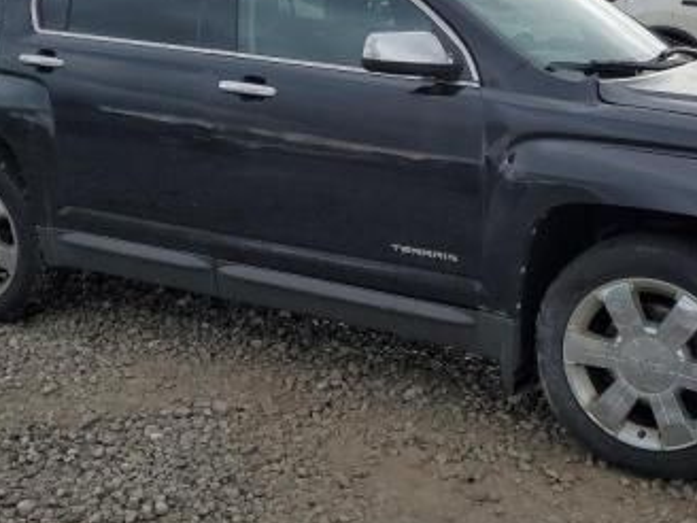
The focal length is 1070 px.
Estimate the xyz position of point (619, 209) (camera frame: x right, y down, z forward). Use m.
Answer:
(0.87, -0.17, 3.38)

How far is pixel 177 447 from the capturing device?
377cm

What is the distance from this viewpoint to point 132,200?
436 centimetres

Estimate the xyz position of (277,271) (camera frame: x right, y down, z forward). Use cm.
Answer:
(-26, 3, 407)

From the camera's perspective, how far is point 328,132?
3.79 metres

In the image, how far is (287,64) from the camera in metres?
3.93

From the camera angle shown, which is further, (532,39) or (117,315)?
(117,315)

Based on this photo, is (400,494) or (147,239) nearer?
(400,494)

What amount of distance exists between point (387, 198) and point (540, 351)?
29.1 inches

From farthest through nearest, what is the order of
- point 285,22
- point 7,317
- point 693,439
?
point 7,317
point 285,22
point 693,439

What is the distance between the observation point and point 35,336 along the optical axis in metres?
4.79

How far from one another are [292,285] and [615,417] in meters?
1.28

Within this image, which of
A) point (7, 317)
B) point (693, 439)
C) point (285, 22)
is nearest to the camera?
point (693, 439)

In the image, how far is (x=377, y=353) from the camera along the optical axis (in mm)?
4493

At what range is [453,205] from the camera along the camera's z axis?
3589mm

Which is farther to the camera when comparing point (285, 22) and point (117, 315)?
point (117, 315)

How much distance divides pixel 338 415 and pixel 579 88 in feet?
4.85

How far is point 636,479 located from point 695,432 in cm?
28

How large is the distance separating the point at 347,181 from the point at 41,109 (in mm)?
1491

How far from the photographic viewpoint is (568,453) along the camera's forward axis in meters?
3.66

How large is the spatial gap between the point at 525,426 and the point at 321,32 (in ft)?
5.28

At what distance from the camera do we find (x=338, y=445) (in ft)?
12.4

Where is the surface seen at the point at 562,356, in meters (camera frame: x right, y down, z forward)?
(0.70, 0.31, 3.51)
